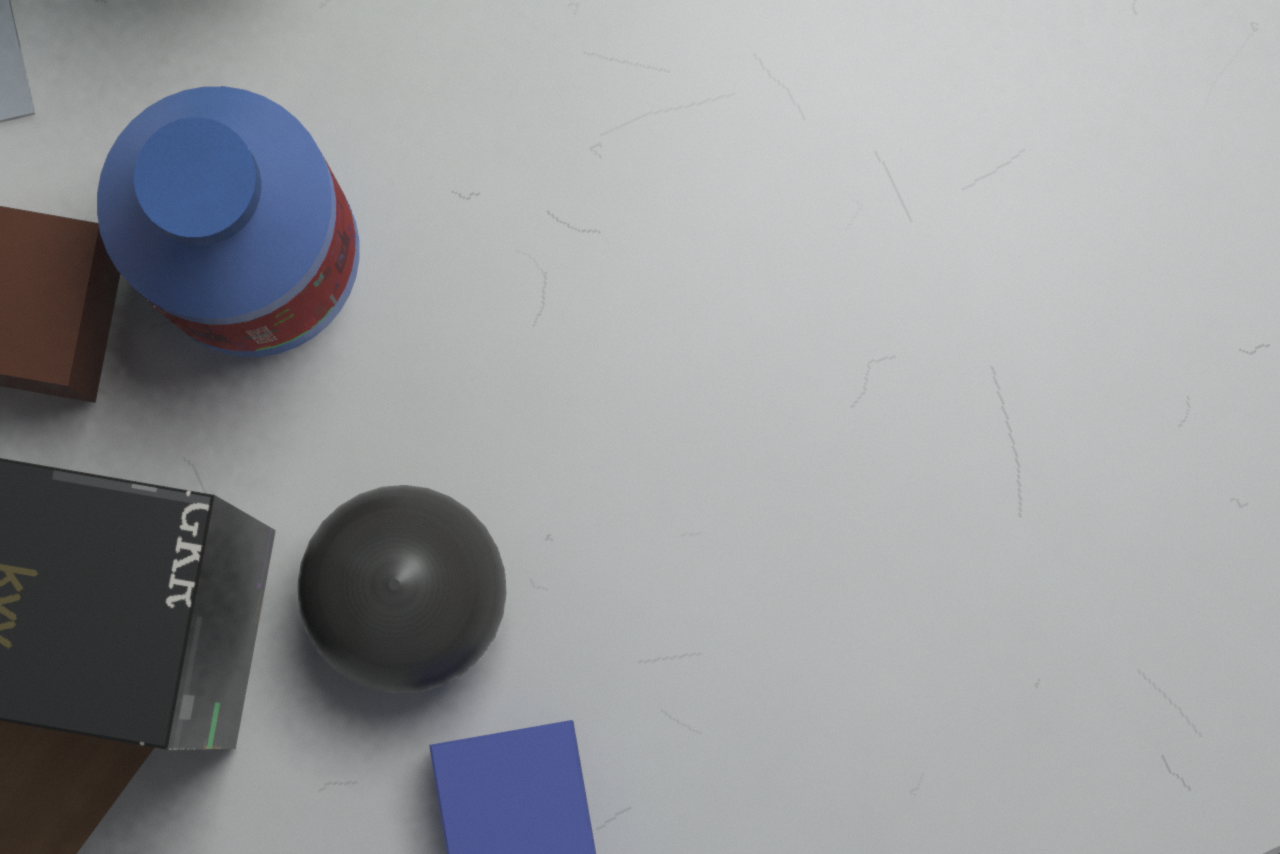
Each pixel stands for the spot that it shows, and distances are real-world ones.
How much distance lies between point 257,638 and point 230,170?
0.544ft

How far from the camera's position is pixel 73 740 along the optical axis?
3.022 ft

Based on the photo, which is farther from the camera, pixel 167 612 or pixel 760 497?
pixel 760 497

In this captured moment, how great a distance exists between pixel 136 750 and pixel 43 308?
12.8 centimetres

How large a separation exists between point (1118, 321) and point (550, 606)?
18.0 cm

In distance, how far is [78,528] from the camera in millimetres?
792

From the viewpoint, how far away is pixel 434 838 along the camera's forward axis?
919 mm

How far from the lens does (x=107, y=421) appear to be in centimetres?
93.0

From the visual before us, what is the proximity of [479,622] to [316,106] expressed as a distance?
162 mm

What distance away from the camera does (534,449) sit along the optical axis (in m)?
0.929

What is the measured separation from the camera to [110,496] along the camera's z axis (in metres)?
0.792

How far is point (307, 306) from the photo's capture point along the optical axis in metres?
0.884

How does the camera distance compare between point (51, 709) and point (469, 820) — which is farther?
point (469, 820)

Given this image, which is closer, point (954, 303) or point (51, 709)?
point (51, 709)

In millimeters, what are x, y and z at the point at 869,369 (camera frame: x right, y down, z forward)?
(65, -16, 931)

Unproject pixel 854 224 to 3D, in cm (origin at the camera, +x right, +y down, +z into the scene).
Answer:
(6.1, -5.7, 93.5)

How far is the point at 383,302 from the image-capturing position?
3.062 feet
